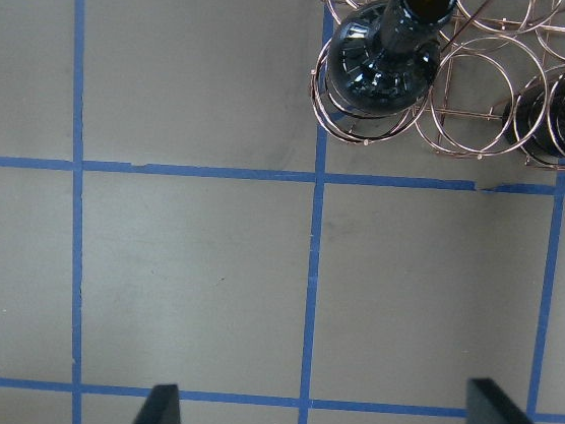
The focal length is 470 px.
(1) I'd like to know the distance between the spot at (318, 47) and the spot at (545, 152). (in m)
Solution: roughly 0.224 m
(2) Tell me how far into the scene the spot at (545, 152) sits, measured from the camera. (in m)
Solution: Its depth is about 0.396 m.
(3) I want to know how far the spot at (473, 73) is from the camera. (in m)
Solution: 0.456 m.
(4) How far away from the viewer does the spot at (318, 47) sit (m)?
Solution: 0.459 m or so.
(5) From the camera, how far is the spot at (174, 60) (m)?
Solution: About 0.465 m.
